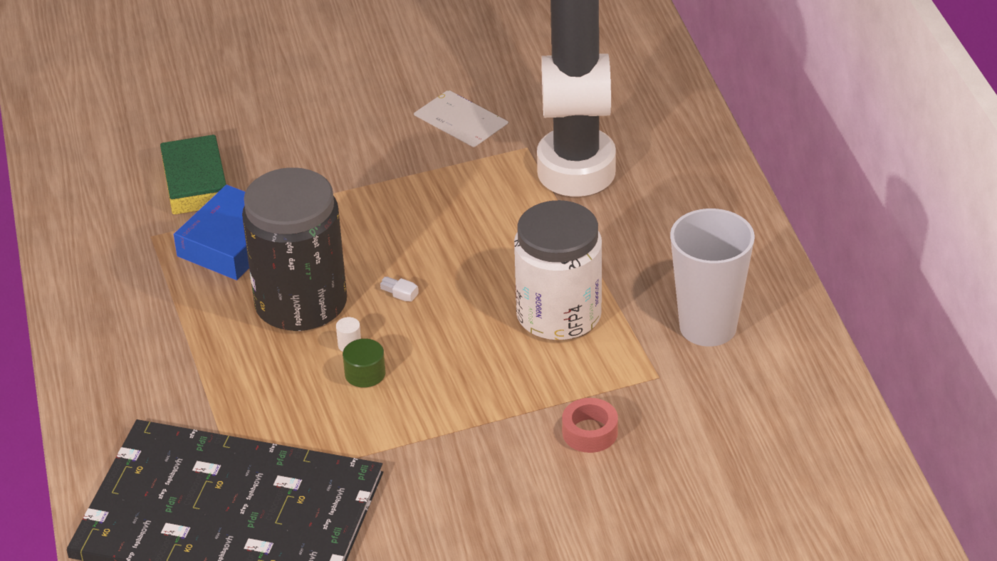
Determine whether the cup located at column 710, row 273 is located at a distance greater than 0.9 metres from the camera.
Yes
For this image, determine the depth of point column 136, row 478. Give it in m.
Around 1.92 metres
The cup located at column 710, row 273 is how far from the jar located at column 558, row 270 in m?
Around 0.13 metres
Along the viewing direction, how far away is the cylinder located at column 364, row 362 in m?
Around 2.00 metres
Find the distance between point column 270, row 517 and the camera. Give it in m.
Around 1.88 metres
